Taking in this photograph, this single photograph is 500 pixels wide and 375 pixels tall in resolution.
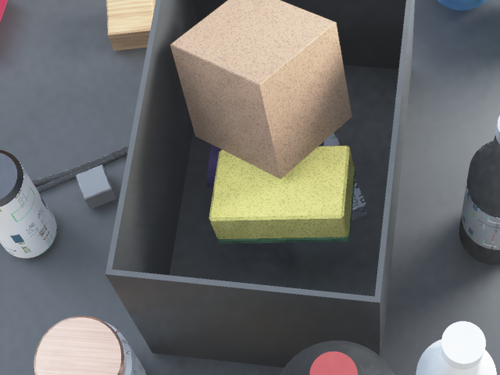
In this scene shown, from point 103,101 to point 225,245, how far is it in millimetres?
192

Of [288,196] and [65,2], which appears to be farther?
[65,2]

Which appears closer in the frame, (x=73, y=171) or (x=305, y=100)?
(x=305, y=100)

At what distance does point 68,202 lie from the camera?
4.058 feet

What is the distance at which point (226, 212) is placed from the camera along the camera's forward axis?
106.1 cm

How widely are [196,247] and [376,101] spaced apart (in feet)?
0.713

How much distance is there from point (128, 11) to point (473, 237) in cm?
39.2

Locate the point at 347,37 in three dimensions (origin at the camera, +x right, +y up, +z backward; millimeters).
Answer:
(88, 136, -1211)

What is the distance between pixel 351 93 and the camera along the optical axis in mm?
1250

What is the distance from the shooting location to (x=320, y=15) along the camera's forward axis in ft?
3.869

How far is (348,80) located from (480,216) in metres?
0.230

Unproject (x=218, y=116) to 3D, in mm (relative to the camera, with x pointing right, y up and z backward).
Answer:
(-25, 57, -1068)

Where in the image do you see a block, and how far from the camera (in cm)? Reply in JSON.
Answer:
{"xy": [95, 187], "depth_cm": 121.2}

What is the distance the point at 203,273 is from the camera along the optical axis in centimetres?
119.6

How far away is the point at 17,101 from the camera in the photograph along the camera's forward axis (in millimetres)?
1282

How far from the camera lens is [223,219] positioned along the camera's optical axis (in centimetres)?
105.9

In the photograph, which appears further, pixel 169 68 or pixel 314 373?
pixel 169 68

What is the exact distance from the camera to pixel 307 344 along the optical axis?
1.077m
